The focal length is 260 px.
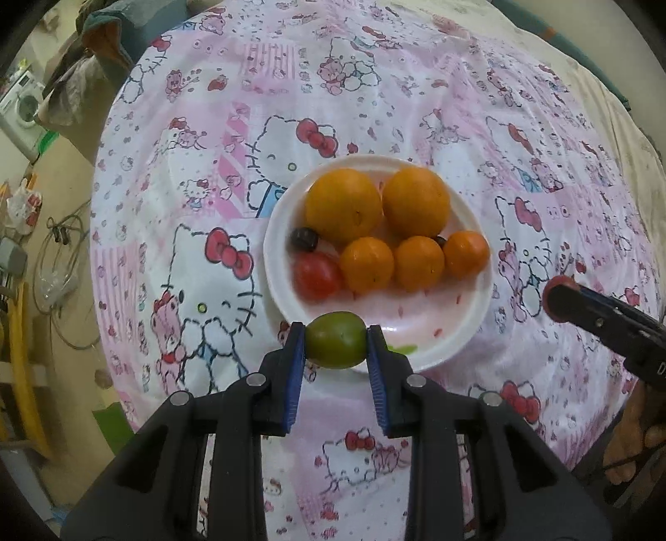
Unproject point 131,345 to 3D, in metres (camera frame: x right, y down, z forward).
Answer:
(-0.191, 0.074, 0.178)

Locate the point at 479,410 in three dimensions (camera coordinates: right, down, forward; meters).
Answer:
(0.045, 0.044, 0.060)

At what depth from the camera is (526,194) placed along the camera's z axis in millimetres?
246

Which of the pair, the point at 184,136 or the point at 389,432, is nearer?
the point at 389,432

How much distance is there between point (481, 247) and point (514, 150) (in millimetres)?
227

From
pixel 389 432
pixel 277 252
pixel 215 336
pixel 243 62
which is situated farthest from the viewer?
pixel 243 62

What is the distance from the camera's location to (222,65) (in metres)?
0.247

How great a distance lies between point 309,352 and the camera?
0.376 feet

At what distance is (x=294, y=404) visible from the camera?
77mm

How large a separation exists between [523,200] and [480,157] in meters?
0.074

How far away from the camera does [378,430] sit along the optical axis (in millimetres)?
170

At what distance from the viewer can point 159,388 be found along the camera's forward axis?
0.505 ft

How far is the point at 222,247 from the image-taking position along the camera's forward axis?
186 millimetres

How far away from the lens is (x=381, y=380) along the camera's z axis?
8.1cm

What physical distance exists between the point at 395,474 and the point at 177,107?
1.441 ft

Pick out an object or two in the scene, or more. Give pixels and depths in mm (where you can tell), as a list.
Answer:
- yellow rack (16,366)
- small red tomato (316,274): 185 mm
- green fruit (336,341): 110 mm
- white plate (466,333): 181 mm
- dark berry (304,239): 193 mm

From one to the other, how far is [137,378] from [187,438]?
0.182 m

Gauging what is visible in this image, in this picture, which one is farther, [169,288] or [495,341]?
[495,341]
